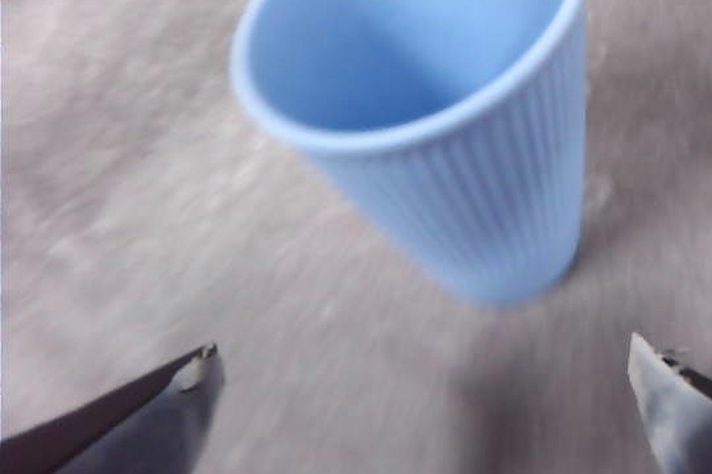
Query: What planar move lines the claw up with the cup, no forward motion? [inches]
Result: 0.2 inches to the left and 2.4 inches up.
Query: Along the line the hand is pointing, how far ahead of the fingertips does the cup lie? [inches]
Result: Approximately 3.0 inches.
